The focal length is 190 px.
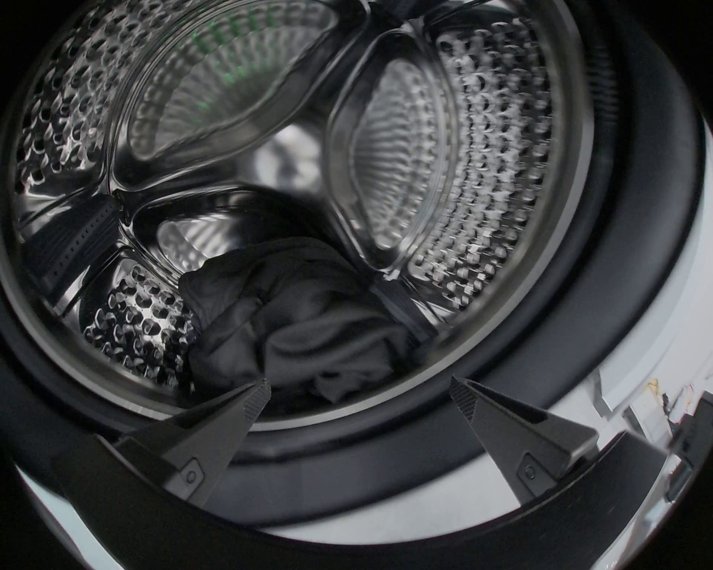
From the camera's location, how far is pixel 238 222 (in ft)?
0.686

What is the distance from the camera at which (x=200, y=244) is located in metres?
0.209

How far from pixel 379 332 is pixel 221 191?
226 millimetres

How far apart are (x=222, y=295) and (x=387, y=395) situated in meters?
0.148

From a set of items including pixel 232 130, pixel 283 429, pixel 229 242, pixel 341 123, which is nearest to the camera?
pixel 283 429

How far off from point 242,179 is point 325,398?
0.232 metres

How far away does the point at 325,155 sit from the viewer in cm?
19.0

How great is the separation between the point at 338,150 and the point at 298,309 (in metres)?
0.183

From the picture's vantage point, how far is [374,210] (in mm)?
263

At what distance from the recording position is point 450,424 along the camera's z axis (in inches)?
4.07

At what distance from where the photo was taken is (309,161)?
189 millimetres

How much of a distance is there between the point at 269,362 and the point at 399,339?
0.096m

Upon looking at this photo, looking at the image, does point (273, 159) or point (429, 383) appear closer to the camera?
point (429, 383)

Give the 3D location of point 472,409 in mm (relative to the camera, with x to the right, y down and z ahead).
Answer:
(52, 56, 67)

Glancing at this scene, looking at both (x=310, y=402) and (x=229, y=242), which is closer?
(x=310, y=402)

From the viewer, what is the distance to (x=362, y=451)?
102 mm

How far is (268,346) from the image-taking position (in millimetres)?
121

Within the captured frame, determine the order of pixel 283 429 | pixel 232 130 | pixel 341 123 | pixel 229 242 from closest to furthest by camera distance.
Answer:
pixel 283 429
pixel 232 130
pixel 341 123
pixel 229 242

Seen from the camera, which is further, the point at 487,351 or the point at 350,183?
the point at 350,183

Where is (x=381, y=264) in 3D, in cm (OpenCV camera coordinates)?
(4.1, -3.1, 30.6)

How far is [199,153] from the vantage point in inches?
5.64

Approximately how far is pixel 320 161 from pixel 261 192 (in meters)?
0.076

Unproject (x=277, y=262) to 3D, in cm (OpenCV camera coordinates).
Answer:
(-6.3, -1.7, 14.9)
